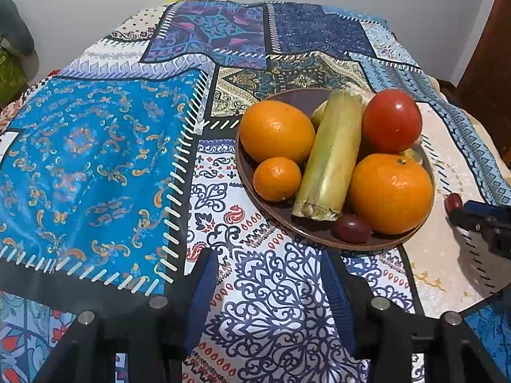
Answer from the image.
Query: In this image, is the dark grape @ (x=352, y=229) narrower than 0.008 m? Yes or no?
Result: no
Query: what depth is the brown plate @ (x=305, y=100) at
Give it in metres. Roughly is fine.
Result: 0.27 m
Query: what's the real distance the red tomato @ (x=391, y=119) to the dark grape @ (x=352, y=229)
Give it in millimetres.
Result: 83 mm
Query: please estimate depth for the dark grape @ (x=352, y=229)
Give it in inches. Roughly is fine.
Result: 7 in
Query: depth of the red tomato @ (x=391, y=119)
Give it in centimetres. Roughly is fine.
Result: 16 cm
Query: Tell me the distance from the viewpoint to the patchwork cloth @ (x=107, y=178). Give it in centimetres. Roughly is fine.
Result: 18 cm
